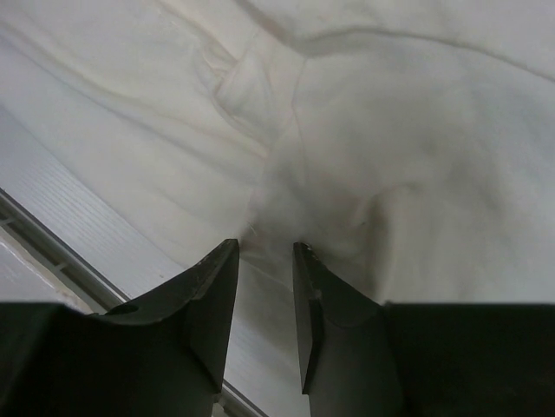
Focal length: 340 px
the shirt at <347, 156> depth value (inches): 5.1
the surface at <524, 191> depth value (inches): 4.4
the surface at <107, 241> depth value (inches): 8.1
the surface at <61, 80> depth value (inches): 6.7
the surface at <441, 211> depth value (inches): 4.9
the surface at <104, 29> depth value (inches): 5.9
